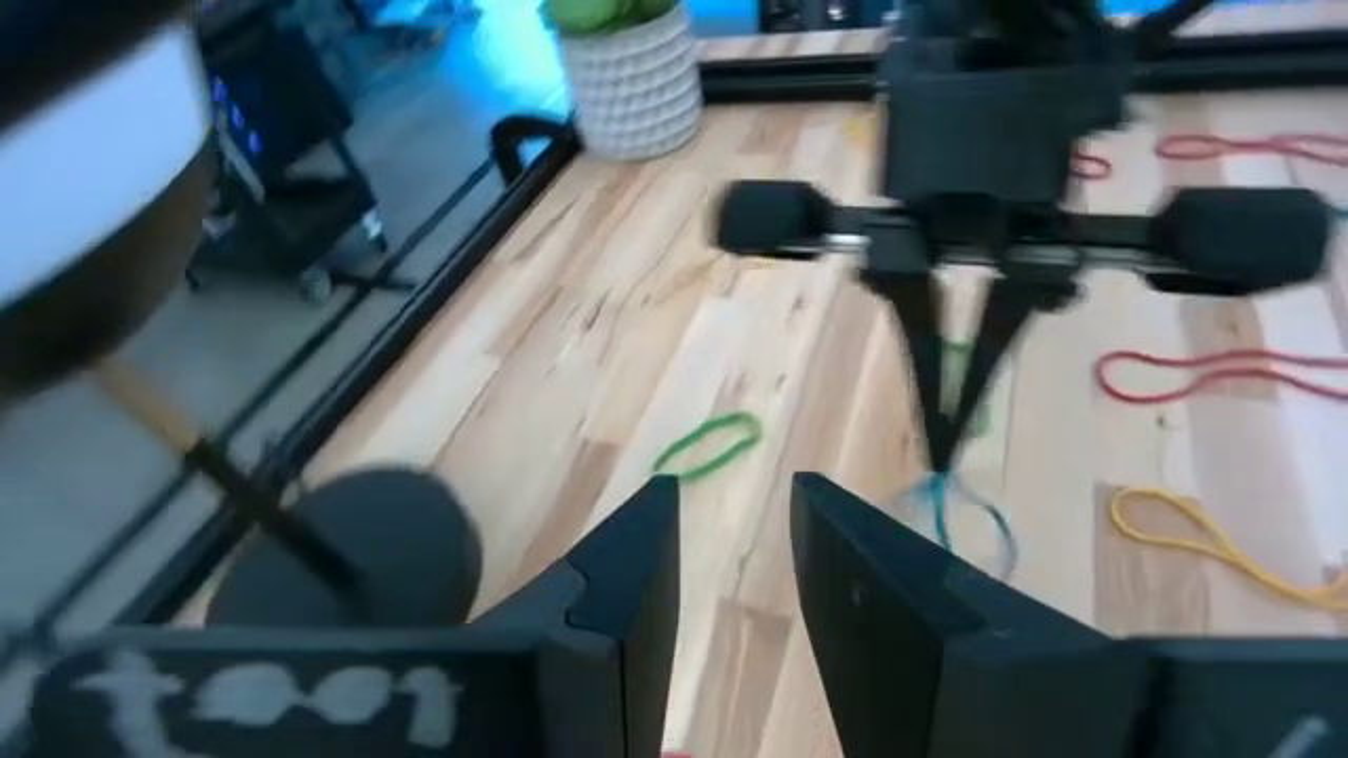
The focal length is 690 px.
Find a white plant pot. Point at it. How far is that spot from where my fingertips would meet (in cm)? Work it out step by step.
Where the fingertips would meet: at (741, 505), depth ≈ 11.0 cm
White plant pot: at (635, 83), depth ≈ 65.1 cm
Forward = object depth - fingertip depth = 65.1 - 11.0 = 54.1 cm
Right of the fingertips ≈ -5.1 cm
Down from the fingertips ≈ -30.9 cm
Total distance = √(forward² + right² + down²) = √(54.1² + (-5.1)² + (-30.9)²) = 62.5 cm
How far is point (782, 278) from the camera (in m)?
0.526
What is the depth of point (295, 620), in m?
0.363
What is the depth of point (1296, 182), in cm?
49.2
